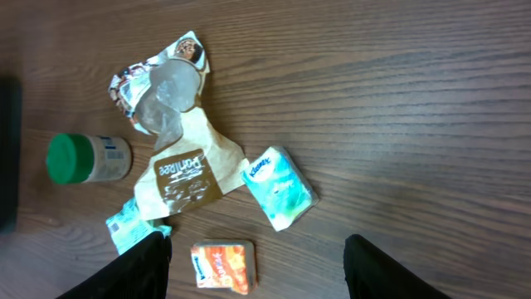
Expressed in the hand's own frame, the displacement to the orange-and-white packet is 4.4cm to the left, 16.5cm down and 14.4cm forward.
